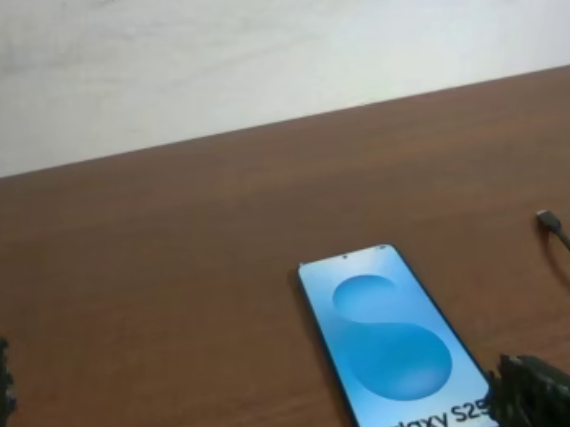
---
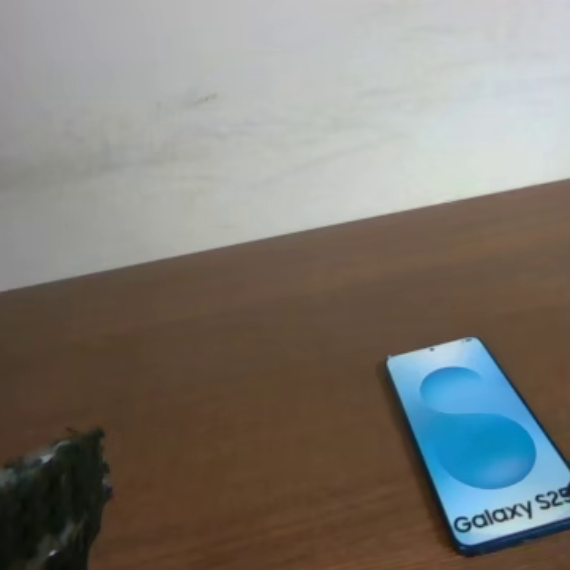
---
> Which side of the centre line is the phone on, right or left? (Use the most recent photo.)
Right
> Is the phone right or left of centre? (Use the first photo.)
Right
